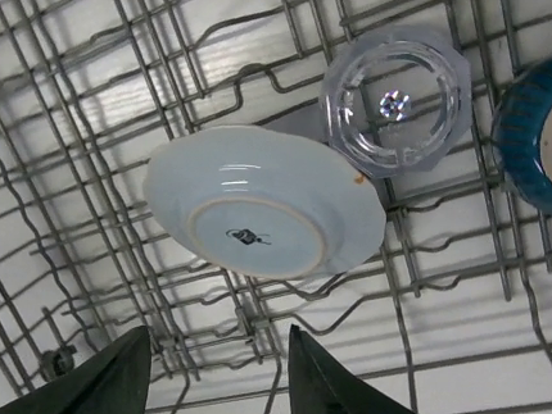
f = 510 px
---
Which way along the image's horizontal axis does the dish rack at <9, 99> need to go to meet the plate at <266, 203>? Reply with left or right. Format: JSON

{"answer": "right"}

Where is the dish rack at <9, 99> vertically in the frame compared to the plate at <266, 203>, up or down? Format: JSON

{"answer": "up"}

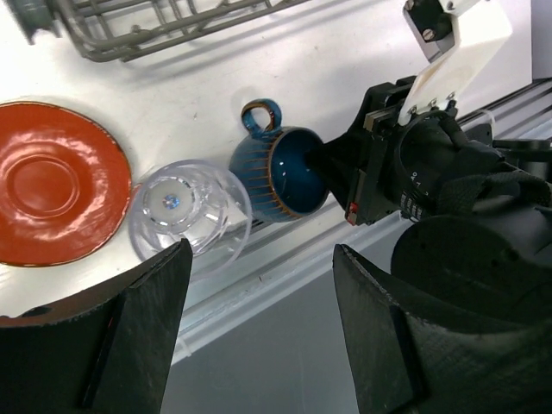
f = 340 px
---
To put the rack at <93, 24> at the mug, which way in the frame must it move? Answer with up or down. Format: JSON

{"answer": "down"}

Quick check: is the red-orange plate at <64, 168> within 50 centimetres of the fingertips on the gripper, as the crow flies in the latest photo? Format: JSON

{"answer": true}

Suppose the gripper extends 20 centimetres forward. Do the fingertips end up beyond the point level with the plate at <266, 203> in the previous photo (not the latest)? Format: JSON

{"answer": true}

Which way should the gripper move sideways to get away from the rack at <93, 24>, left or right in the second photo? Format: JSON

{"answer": "right"}

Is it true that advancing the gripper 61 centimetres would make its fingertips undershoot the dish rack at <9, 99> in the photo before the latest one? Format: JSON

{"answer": false}

